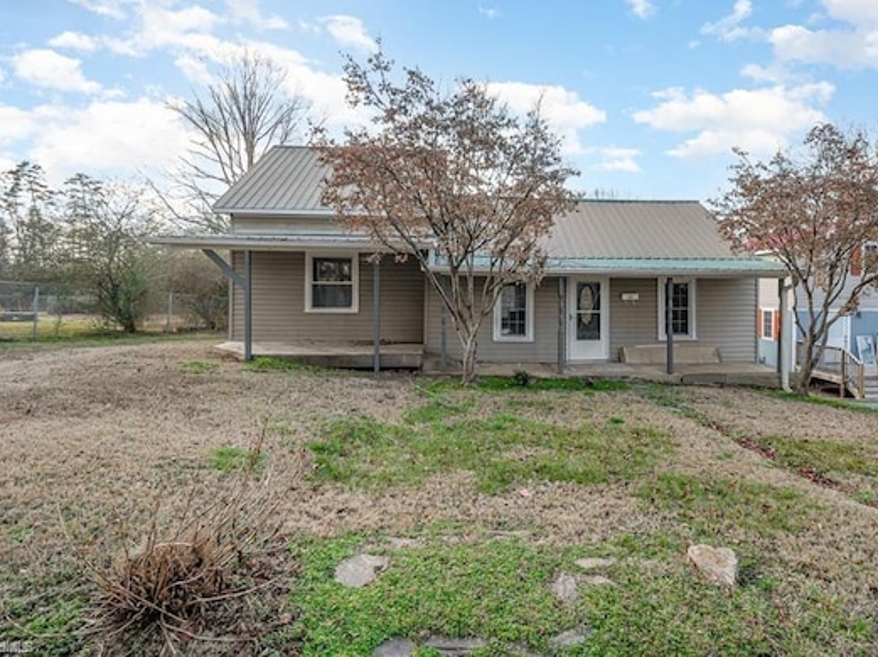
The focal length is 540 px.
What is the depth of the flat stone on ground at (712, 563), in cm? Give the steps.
Endpoints: (688, 560), (738, 560)
Physical size ≈ 28.0 cm
Apparent size = 738 - 688 = 50 px
Distance = focal length × physical size / apparent size = 540 × 28.0 / 50 = 302.4 cm
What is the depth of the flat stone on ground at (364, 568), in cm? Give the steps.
Endpoints: (334, 579), (388, 561)
Physical size ≈ 31.5 cm
Apparent size = √((388 - 334)² + (579 - 561)²) = 57 px
Distance = focal length × physical size / apparent size = 540 × 31.5 / 57 = 298.4 cm
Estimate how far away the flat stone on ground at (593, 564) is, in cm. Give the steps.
Endpoints: (574, 562), (616, 560)
Physical size ≈ 24.1 cm
Apparent size = √((616 - 574)² + (562 - 560)²) = 42 px
Distance = focal length × physical size / apparent size = 540 × 24.1 / 42 = 309.9 cm
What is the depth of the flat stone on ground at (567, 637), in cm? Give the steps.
Endpoints: (550, 645), (590, 632)
Physical size ≈ 19.3 cm
Apparent size = √((590 - 550)² + (645 - 632)²) = 42 px
Distance = focal length × physical size / apparent size = 540 × 19.3 / 42 = 248.1 cm
